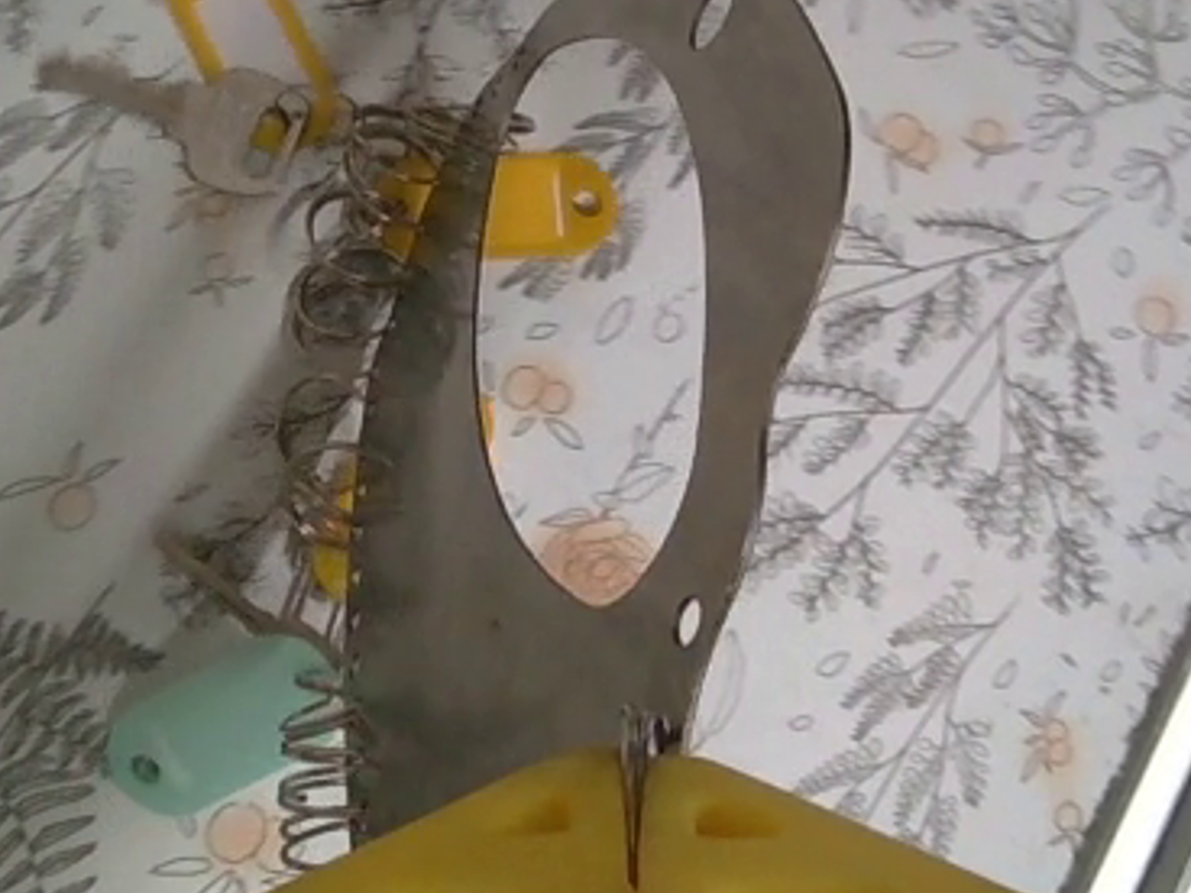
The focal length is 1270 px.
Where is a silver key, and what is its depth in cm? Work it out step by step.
Position in the image: (215, 118)
Opposite edges: (40, 64), (295, 149)
Size in the image = sqrt((295 - 40)**2 + (149 - 64)**2) = 269 px
Physical size ~ 5.2 cm
Depth = focal length * physical size / size in the image = 1270 * 5.2 / 269 = 24.6 cm
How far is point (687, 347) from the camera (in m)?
0.259
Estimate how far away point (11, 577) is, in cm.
22.9
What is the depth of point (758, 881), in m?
0.071
